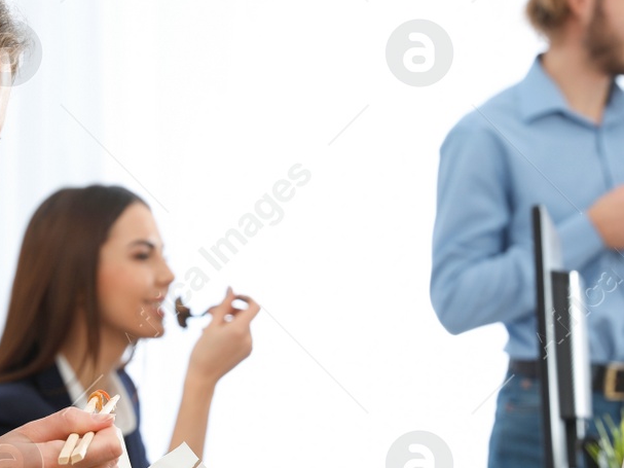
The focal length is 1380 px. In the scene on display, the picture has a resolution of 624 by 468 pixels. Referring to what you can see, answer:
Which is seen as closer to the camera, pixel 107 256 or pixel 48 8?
pixel 107 256

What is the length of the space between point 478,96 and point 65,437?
106 inches

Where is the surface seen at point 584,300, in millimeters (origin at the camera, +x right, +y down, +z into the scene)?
(580, 143, 2988)

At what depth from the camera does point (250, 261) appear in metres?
3.48

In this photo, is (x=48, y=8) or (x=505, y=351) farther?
(x=48, y=8)

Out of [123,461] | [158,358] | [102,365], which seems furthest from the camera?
[158,358]

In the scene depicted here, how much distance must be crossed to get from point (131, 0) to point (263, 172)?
0.59 meters

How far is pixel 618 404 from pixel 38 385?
1.22m

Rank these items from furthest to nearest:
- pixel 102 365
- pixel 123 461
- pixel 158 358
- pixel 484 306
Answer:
pixel 158 358, pixel 484 306, pixel 102 365, pixel 123 461

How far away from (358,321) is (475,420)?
38 centimetres

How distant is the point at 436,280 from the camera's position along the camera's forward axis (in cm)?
294

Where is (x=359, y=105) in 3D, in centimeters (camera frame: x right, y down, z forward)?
(12, -33, 353)

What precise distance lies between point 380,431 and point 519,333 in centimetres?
62

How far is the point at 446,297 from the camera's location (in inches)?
115

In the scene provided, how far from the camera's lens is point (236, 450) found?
343 cm

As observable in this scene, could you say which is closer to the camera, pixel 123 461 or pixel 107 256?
pixel 123 461

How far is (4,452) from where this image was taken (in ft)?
3.00

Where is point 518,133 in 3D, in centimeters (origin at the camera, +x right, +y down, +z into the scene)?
(45, -22, 307)

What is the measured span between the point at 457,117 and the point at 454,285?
74cm

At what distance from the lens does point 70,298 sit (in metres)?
2.27

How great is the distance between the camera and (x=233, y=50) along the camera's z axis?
11.8 ft

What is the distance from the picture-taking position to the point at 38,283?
2273 mm

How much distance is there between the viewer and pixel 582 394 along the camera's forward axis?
2324 mm
